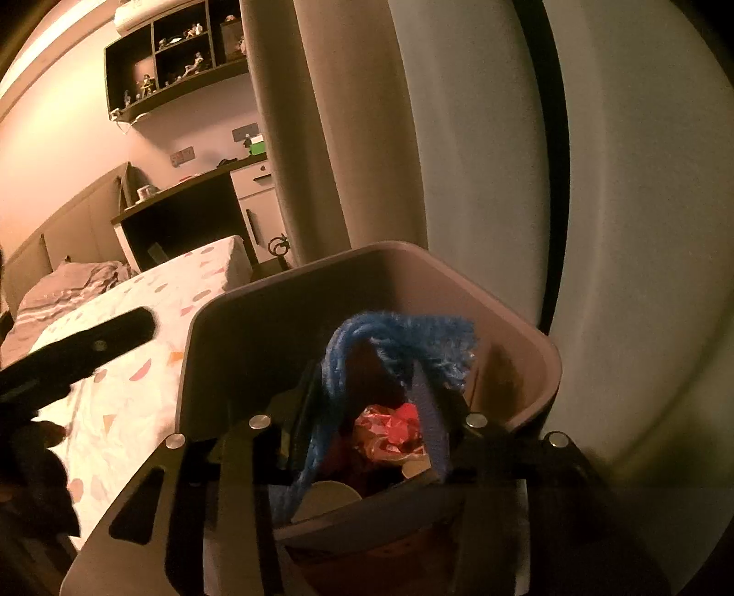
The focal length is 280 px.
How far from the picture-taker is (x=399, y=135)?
236mm

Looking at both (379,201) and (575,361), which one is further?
(379,201)

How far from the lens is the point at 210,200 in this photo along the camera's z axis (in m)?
1.30

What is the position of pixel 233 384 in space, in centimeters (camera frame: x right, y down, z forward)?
(-12.9, 8.2, 24.7)

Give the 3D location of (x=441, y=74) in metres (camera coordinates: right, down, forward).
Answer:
(0.049, -0.148, 0.137)

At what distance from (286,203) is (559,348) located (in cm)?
37.8

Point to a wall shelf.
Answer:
(175, 60)

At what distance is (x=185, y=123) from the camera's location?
1.30 meters

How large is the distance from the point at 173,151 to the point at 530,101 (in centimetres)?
205.0

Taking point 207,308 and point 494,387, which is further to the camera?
point 207,308

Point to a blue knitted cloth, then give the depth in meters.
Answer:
(404,330), 0.128 meters

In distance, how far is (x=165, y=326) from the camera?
0.31 m

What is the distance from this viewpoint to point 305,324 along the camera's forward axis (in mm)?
300

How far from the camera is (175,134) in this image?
1.31 meters

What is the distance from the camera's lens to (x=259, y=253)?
1386 millimetres

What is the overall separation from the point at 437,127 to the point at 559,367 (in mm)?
177

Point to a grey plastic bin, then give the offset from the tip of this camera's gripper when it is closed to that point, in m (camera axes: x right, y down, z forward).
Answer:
(542, 367), offset (0.104, 0.003, 0.014)

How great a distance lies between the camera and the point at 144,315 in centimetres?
11.1

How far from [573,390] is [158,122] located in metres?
2.19

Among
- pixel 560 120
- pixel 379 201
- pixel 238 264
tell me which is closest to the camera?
pixel 560 120
